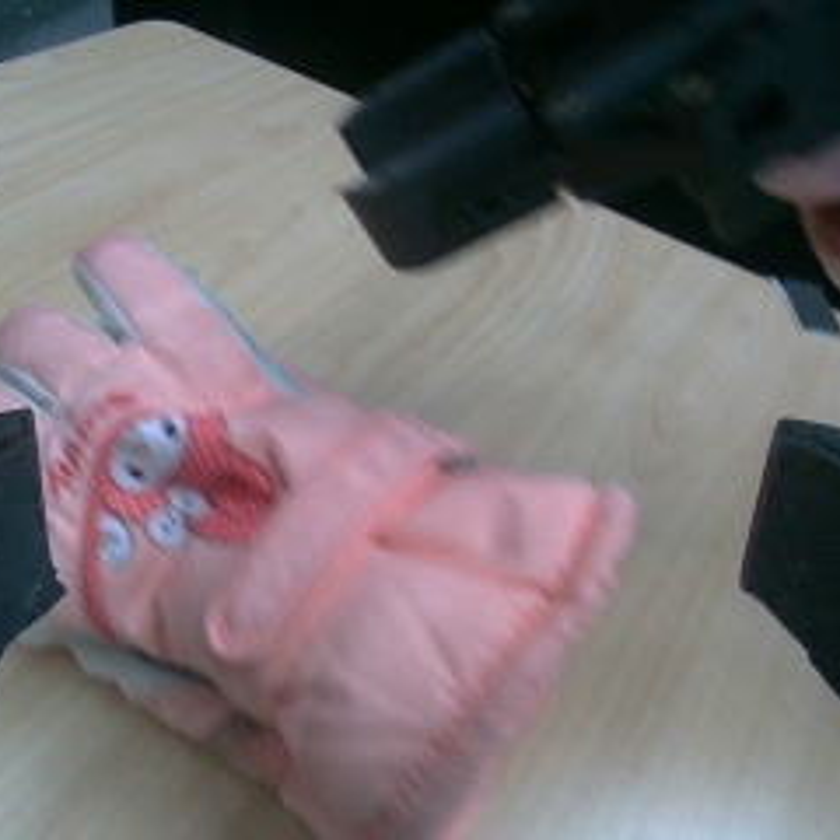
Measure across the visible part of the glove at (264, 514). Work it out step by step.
True size ≈ 10.2 cm
Opposite edges: (160, 718), (325, 397)
Size in pixels = sqrt((325 - 160)^2 + (718 - 397)^2) = 361 px
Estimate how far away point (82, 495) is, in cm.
18.9
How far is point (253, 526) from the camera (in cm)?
17.7
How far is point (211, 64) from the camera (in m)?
0.546
